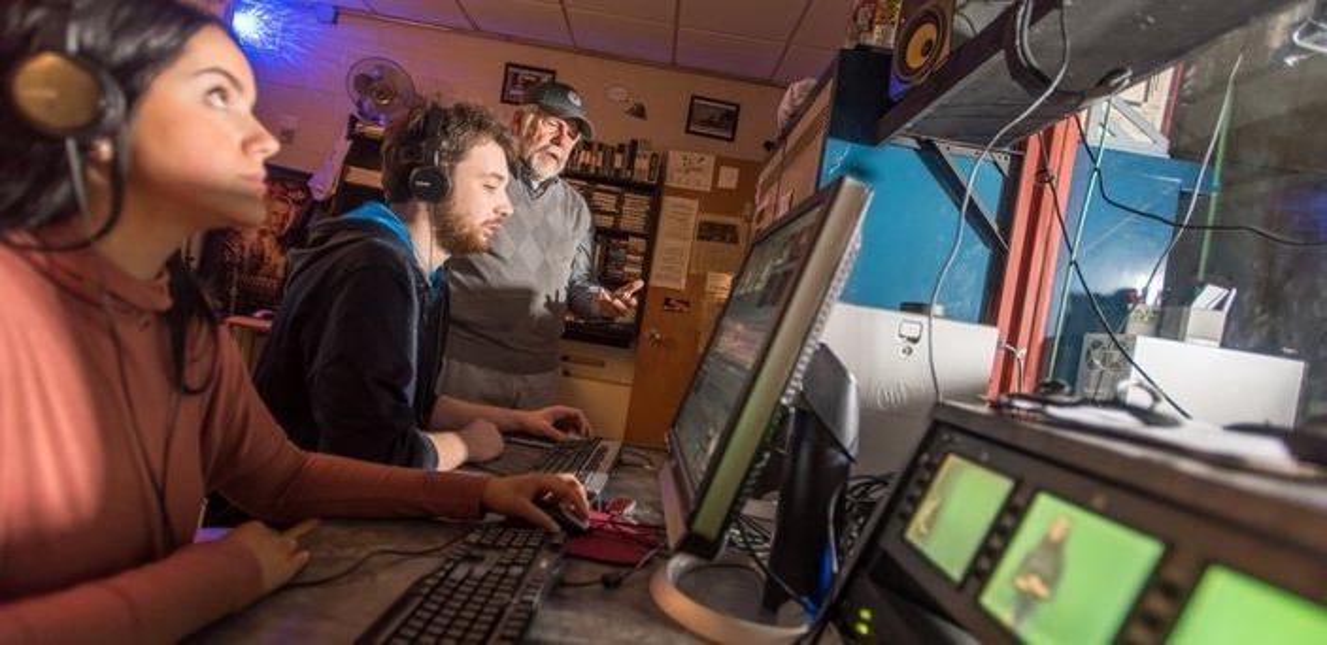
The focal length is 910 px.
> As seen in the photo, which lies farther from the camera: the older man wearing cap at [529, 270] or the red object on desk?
older man wearing cap
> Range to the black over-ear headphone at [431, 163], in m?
1.68
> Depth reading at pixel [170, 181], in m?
0.85
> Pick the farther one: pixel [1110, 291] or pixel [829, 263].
pixel [1110, 291]
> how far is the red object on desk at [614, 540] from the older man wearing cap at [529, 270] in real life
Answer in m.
1.66
